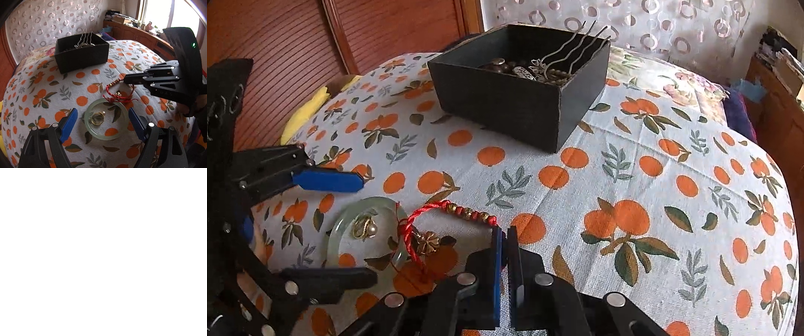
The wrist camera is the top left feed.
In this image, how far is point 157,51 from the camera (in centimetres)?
97.7

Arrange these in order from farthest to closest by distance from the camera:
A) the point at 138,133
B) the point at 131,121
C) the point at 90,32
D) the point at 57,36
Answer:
the point at 90,32, the point at 57,36, the point at 131,121, the point at 138,133

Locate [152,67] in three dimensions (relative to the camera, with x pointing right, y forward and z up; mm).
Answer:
(114, 154, 47)

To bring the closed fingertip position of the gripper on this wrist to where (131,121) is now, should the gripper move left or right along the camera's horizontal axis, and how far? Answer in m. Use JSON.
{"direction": "right", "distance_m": 0.038}

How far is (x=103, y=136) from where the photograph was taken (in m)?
0.104

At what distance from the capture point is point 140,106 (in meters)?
0.139

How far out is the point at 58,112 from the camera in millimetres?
120

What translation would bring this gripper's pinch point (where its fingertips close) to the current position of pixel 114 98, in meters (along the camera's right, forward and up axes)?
(0.021, 0.013, 0.015)

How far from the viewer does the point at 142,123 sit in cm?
7.3

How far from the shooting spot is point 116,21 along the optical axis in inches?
51.50

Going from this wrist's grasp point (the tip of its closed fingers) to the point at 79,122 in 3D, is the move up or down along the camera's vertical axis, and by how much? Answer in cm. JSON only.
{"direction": "down", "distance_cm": 2.0}

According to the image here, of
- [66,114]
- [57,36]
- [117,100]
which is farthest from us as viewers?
[57,36]

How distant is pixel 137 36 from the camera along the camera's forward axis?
1098 millimetres

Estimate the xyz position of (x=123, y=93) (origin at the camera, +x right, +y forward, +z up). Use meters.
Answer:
(0.040, 0.154, -0.011)

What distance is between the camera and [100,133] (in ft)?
0.351

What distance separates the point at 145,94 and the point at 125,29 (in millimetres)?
1625

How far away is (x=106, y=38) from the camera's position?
104.8 cm

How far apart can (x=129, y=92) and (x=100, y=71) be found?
0.274 ft

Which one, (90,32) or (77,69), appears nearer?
(77,69)

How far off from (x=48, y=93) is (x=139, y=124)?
0.564 feet

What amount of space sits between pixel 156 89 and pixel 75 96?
13.8 cm

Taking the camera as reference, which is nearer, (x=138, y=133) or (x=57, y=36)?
(x=138, y=133)

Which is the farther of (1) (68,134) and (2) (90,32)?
(2) (90,32)

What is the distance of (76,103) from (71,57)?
0.313 ft

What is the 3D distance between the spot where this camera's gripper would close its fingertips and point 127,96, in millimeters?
55

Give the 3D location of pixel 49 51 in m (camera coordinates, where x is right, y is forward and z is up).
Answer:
(-0.692, 0.771, 0.466)

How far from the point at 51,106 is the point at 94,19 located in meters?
2.179
